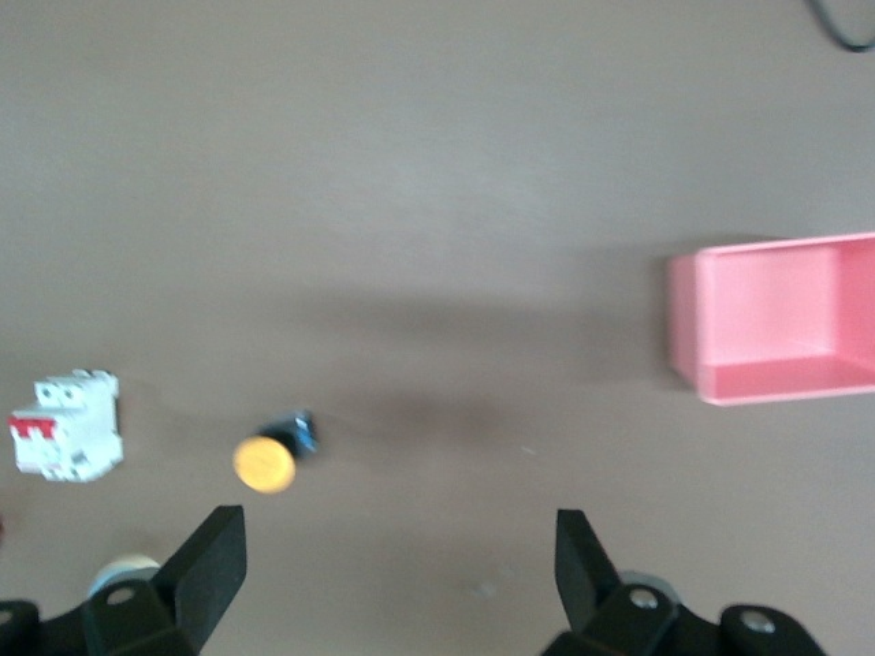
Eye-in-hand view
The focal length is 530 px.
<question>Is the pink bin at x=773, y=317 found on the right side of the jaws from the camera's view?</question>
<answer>Yes</answer>
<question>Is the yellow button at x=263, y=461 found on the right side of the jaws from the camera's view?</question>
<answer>No</answer>
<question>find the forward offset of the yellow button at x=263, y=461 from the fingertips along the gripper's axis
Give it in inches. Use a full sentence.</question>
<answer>The approach-axis offset between the TCP and the yellow button at x=263, y=461 is 8.0 inches.</answer>
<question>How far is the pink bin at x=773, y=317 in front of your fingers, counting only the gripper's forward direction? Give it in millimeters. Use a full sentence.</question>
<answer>The pink bin at x=773, y=317 lies ahead of the gripper tips, along the gripper axis, by 263 millimeters.</answer>
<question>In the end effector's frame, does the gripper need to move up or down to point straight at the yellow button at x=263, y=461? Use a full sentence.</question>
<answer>For pointing at the yellow button at x=263, y=461, the required vertical shift in the gripper's frame is down.</answer>
